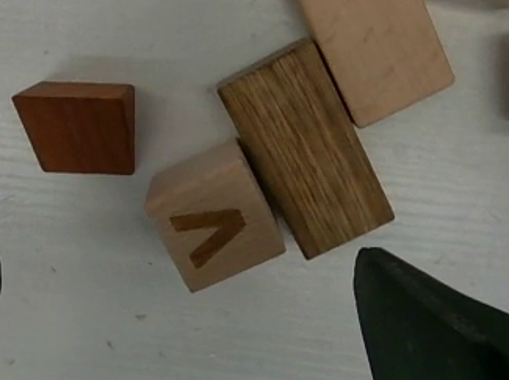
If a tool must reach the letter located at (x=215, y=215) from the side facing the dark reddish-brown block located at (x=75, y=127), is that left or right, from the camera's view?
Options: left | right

left

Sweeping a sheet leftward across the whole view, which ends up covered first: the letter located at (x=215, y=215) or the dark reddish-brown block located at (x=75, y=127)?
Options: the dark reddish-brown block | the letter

the letter

